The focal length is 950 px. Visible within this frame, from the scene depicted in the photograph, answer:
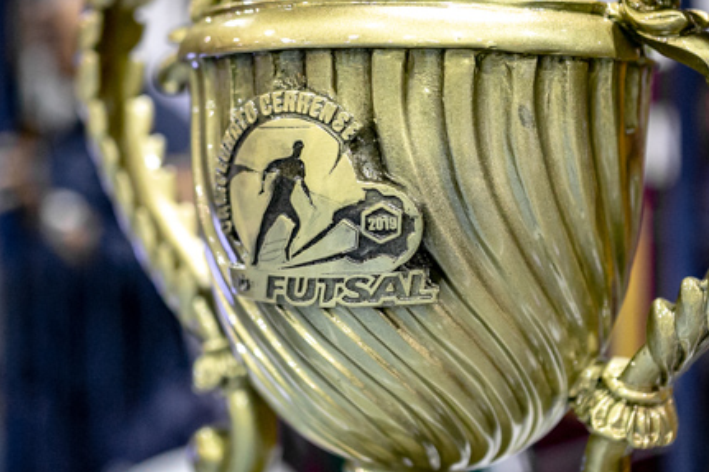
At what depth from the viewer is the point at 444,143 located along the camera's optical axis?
34 centimetres

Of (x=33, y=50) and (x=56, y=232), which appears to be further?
(x=33, y=50)

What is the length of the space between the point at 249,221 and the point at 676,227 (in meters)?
0.96

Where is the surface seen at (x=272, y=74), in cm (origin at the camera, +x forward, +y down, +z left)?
(36, -6, 3)

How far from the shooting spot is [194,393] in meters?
1.87

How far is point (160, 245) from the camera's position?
470 millimetres

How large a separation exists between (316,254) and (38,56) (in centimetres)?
238

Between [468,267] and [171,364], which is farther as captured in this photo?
[171,364]

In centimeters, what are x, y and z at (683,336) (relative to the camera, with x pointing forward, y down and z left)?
(35, 4, -12)

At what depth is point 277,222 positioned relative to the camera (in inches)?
14.0

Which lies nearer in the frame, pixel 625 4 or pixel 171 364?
pixel 625 4

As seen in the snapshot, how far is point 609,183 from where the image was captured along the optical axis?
371 mm

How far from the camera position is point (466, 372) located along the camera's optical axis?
0.37 m

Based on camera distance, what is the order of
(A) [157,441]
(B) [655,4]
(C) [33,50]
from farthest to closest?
(C) [33,50]
(A) [157,441]
(B) [655,4]

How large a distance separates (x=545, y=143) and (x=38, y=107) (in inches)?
95.3

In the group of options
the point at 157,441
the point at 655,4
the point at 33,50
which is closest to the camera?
the point at 655,4

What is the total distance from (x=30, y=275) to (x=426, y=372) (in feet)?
5.75

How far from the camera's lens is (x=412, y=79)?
1.12 ft

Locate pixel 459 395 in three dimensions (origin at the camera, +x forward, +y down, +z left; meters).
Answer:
(0.37, 0.06, -0.04)

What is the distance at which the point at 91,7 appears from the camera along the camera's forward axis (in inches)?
18.3

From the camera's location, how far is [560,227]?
36cm

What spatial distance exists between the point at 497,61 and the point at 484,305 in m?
0.09

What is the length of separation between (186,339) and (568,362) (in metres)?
1.61
